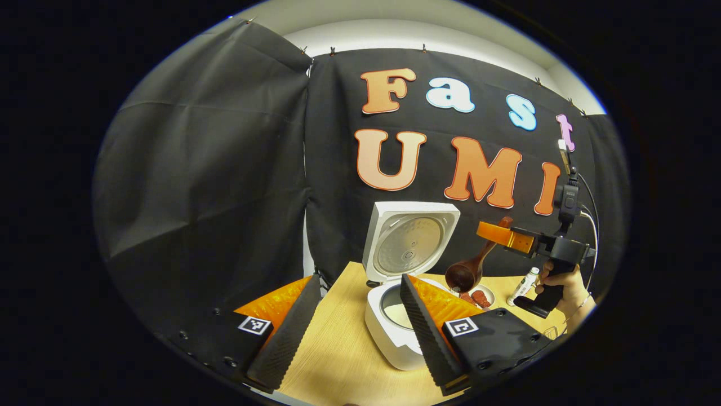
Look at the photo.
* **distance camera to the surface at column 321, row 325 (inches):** 16.5
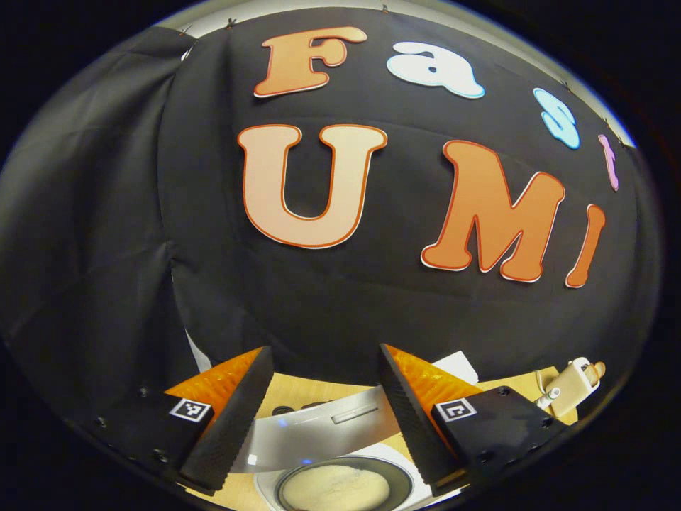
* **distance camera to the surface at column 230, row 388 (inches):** 3.3
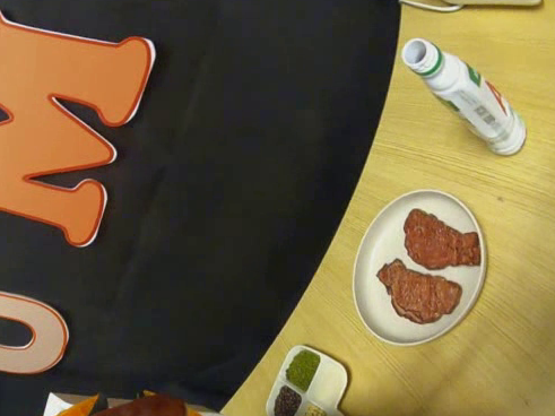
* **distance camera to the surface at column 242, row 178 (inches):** 22.2
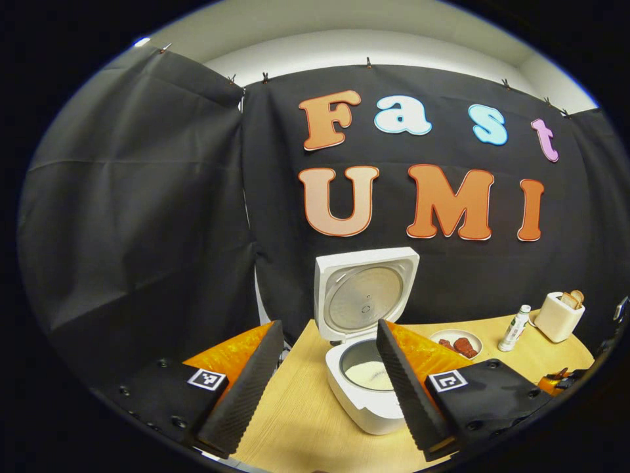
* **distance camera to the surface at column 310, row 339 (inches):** 26.0
